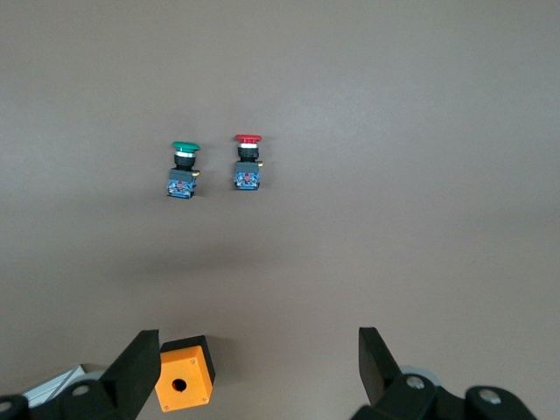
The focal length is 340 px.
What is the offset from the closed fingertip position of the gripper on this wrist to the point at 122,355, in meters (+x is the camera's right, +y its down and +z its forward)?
(-0.049, -0.006, -0.039)

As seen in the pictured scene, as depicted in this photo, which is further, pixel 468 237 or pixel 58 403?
pixel 468 237

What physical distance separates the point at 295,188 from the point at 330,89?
0.498 ft

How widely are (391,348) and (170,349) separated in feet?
1.188

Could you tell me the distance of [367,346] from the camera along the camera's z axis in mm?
132

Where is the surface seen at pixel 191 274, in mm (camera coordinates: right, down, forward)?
(-144, 100, 535)

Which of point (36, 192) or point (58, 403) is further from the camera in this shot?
point (36, 192)

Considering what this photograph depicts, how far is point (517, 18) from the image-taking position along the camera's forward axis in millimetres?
472

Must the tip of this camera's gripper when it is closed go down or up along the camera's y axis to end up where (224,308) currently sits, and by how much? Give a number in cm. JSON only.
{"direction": "down", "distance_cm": 9.7}

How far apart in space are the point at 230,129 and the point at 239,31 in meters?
0.135

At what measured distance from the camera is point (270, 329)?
0.554m

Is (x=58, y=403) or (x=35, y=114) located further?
(x=35, y=114)

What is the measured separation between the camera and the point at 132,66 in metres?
0.478

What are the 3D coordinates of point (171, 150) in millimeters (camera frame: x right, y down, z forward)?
(-165, -91, 501)

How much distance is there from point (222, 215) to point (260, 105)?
6.83 inches

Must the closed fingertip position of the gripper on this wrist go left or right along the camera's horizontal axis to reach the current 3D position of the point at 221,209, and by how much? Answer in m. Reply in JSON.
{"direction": "left", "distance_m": 0.081}

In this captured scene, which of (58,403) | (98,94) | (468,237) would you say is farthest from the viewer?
(468,237)

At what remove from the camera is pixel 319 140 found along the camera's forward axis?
50.1 centimetres

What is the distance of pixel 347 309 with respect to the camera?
0.549 m

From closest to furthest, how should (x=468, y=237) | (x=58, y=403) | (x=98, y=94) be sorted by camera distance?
1. (x=58, y=403)
2. (x=98, y=94)
3. (x=468, y=237)

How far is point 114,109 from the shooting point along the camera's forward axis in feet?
1.604

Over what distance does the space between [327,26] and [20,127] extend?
46.8 cm

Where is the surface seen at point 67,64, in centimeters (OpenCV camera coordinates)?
(-30.5, -20.9, 47.7)

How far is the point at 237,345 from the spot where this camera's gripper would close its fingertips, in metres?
0.431

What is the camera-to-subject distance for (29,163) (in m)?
0.501

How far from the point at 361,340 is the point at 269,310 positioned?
0.420m

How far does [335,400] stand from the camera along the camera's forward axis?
57.9 cm
